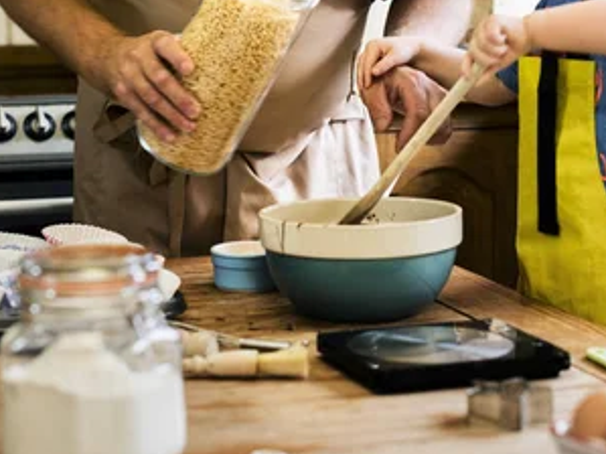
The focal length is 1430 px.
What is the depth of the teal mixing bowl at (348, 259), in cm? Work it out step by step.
Edges: (261, 245), (463, 237)
True span across the view ~ 16.4 cm
Span in the image = sqrt((463 - 261)**2 + (245 - 237)**2) = 202 px
Distance from the camera = focal length * true span / span in the image = 1430 * 16.4 / 202 = 116.1 cm
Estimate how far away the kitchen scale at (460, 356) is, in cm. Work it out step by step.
Edges: (330, 366), (559, 347)
True span across the view ~ 16.6 cm
Span in the image = sqrt((559 - 330)**2 + (366 - 347)**2) = 230 px
Distance from the camera = focal length * true span / span in the image = 1430 * 16.6 / 230 = 103.2 cm
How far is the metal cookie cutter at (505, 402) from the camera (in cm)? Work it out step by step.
Edges: (467, 405), (553, 405)
True span across the view ~ 5.4 cm
Span in the image = 553 - 467 = 86 px
Distance from the camera = focal length * true span / span in the image = 1430 * 5.4 / 86 = 89.8 cm
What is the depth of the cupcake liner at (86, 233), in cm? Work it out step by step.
Edges: (43, 237), (123, 236)
True span across the view ~ 7.3 cm
Span in the image = sqrt((123 - 43)**2 + (237 - 236)**2) = 80 px
Distance from the camera = focal length * true span / span in the image = 1430 * 7.3 / 80 = 130.5 cm
